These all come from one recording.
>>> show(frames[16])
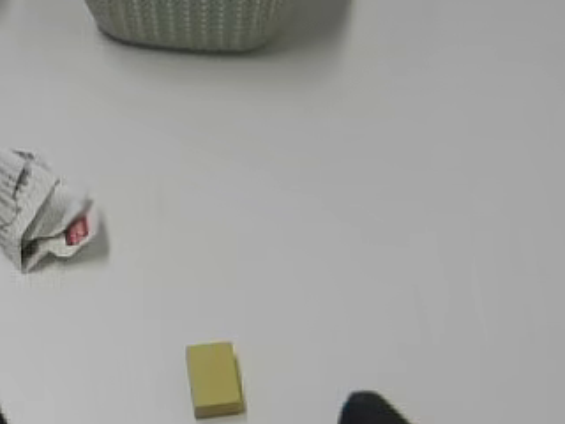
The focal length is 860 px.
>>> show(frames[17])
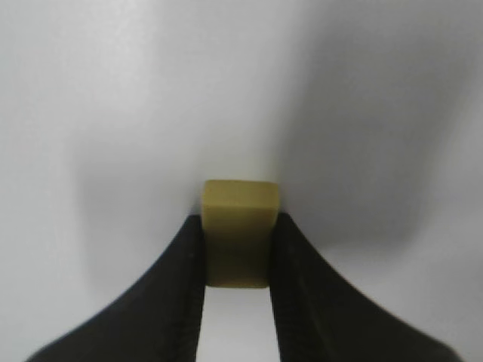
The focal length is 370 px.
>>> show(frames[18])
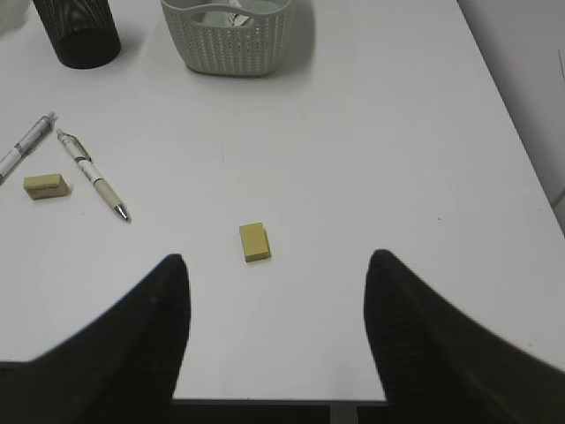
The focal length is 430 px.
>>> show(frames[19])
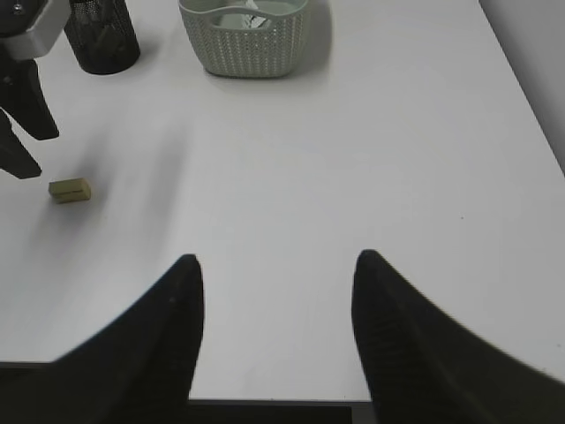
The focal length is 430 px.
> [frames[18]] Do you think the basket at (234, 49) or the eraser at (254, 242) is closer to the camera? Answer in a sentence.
Between the basket at (234, 49) and the eraser at (254, 242), the one more in the foreground is the eraser.
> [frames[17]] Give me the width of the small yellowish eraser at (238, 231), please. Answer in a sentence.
To grasp the small yellowish eraser at (238, 231), the gripper must open about 2 cm.
